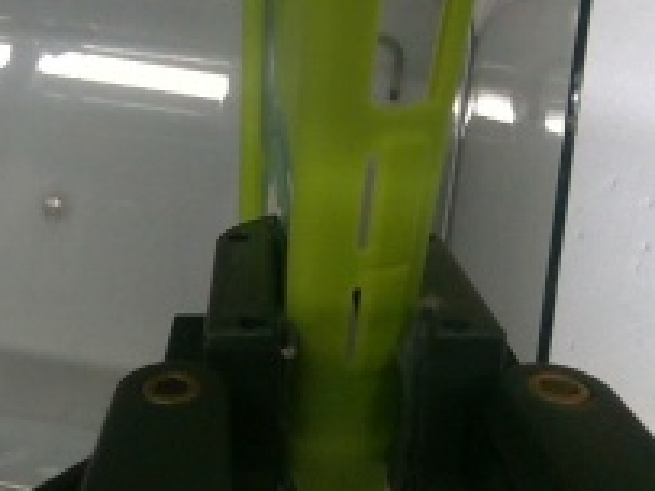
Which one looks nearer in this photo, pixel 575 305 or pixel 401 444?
pixel 401 444

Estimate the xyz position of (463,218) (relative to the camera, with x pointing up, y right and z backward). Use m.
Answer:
(0.008, 0.037, -0.198)

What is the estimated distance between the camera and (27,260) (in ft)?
0.652

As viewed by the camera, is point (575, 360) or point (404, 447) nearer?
point (404, 447)

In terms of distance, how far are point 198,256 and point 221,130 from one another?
1.46 inches

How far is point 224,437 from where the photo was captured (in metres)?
0.064

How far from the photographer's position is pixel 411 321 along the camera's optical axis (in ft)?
0.268

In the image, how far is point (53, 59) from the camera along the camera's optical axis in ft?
0.671

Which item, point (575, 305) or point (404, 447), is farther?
point (575, 305)

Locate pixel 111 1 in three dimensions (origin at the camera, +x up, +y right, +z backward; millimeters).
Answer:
(74, -66, -206)

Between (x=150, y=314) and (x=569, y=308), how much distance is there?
116 millimetres

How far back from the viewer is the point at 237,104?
20.2 cm

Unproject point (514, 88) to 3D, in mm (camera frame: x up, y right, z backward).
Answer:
(44, 52, -202)

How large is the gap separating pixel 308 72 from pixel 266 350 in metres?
0.030

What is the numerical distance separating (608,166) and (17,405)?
179 mm

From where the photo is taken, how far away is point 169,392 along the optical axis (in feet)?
0.234

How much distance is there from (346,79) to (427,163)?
1.3cm

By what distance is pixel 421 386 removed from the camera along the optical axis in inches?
3.07

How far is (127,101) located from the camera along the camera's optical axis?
203 millimetres

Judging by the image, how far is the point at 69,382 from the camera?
195mm

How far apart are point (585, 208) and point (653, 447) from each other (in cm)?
14.2
